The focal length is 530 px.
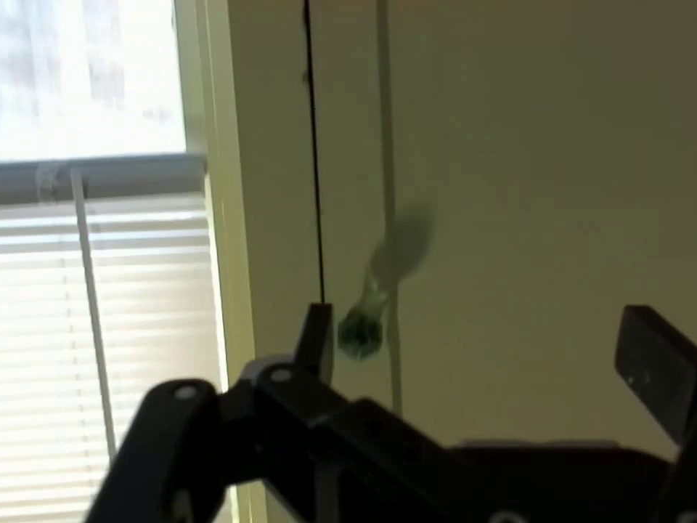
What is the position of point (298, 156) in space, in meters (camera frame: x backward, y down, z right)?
(-0.329, -0.064, -0.031)

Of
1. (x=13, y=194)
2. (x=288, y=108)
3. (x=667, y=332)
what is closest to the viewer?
(x=667, y=332)

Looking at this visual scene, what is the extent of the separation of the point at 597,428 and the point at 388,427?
0.34 m

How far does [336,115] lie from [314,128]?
1.6 centimetres

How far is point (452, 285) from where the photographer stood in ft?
1.15

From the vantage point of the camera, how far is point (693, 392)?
12.0cm

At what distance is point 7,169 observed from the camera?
2.161ft

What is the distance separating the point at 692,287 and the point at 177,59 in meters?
0.60

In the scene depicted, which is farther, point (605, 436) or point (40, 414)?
point (40, 414)

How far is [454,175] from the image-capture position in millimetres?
336

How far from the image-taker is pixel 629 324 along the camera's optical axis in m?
0.15

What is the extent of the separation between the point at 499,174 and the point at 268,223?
0.493 feet

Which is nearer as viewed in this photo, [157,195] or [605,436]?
[605,436]

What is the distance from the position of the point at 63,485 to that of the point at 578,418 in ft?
2.21

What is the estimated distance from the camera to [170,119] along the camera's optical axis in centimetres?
67.3

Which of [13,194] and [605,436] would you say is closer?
[605,436]

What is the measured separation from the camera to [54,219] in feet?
2.18

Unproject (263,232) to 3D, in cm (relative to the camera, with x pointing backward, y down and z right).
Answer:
(-33.9, -1.9, -5.3)

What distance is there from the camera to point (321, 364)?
0.13 meters

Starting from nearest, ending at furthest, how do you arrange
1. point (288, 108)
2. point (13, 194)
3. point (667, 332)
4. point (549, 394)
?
point (667, 332)
point (288, 108)
point (549, 394)
point (13, 194)

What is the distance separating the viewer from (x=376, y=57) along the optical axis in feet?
1.05

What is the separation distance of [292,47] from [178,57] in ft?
1.32

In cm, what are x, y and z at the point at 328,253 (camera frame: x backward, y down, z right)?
(-34.2, -0.5, -1.3)
